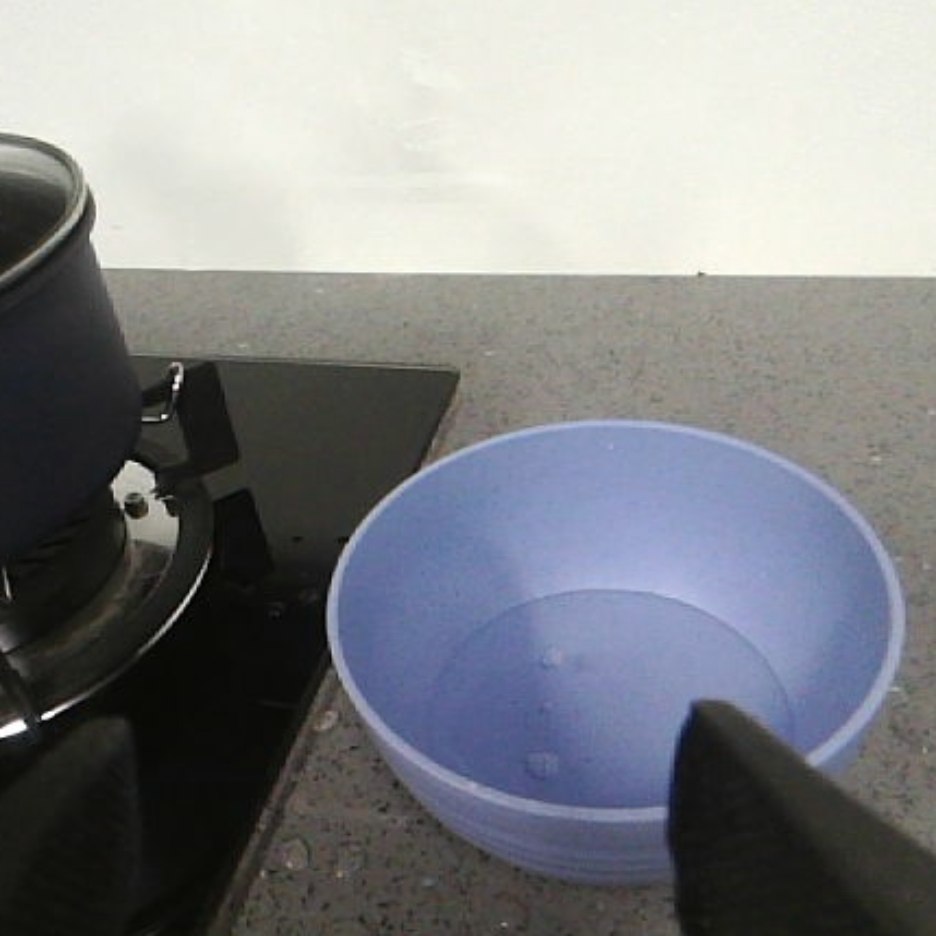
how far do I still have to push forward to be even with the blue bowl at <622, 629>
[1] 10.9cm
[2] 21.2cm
[2] 21.2cm
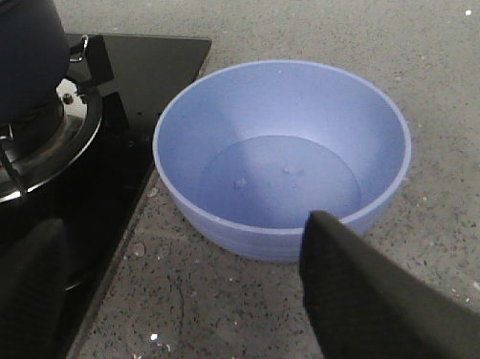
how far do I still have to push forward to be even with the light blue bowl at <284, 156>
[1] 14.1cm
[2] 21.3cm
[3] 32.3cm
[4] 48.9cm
[2] 21.3cm
